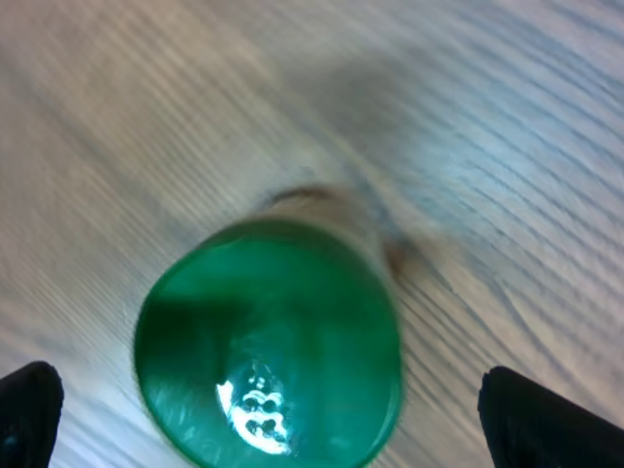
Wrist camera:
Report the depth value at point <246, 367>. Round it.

I'd estimate 9 centimetres.

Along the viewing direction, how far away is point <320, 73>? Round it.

Around 16 centimetres.

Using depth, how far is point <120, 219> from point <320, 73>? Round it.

11 centimetres or so.

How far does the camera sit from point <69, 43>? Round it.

Depth: 17 centimetres.

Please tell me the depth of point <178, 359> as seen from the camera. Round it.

Close to 9 centimetres.

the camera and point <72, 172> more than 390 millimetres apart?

no

